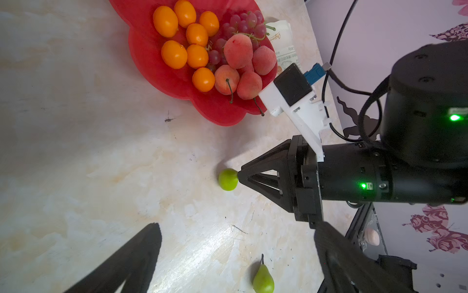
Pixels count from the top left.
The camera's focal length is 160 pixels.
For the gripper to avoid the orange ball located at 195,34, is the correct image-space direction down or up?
Down.
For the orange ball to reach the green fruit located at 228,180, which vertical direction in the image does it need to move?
Down.
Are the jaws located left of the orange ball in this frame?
Nope.
